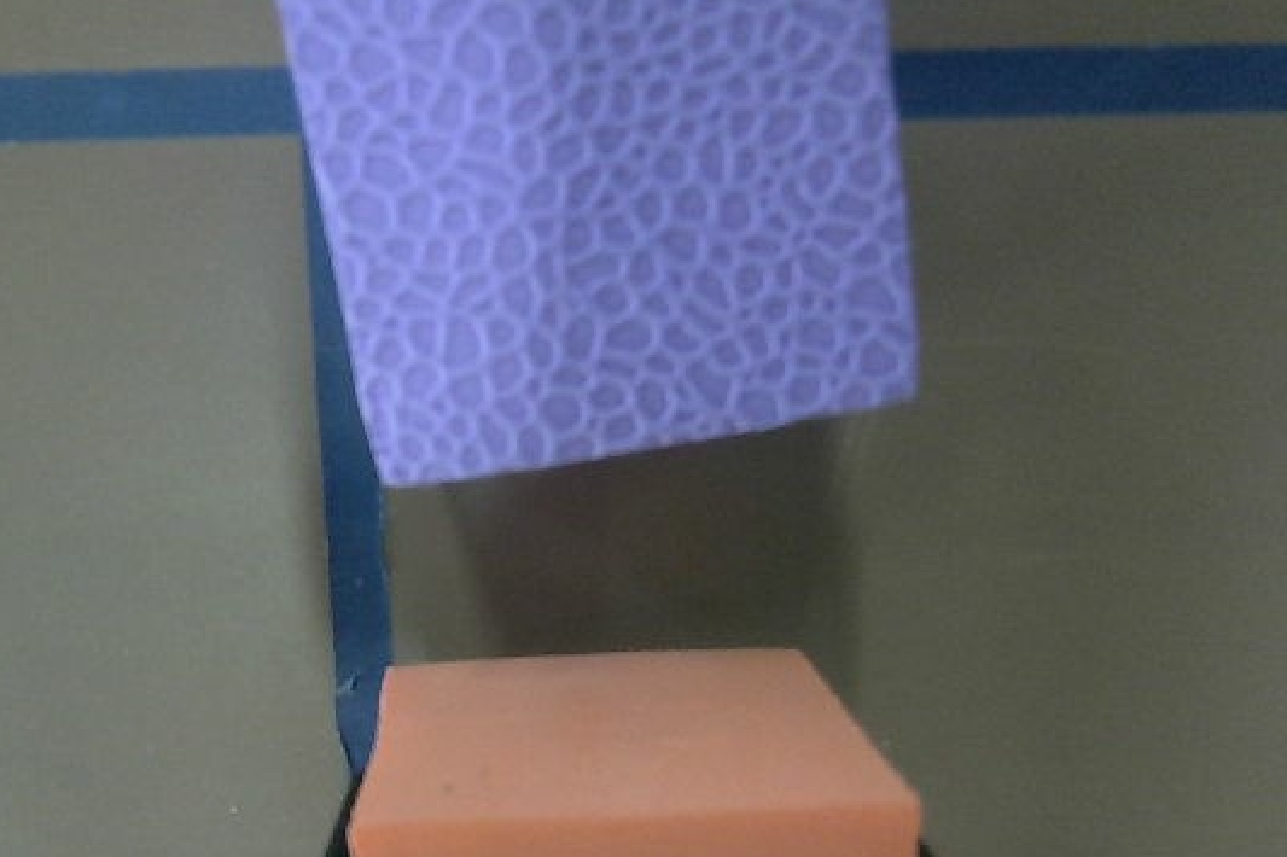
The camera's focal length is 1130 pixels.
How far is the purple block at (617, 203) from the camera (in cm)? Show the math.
True size: about 5.7 cm
Endpoints: (329, 232), (899, 175)
Size in pixels = sqrt((899 - 329)^2 + (232 - 175)^2) = 573 px
Depth = focal length * true size / size in pixels = 1130 * 5.7 / 573 = 11.2 cm
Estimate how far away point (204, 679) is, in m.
0.192
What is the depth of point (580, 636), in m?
0.191
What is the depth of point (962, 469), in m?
0.184
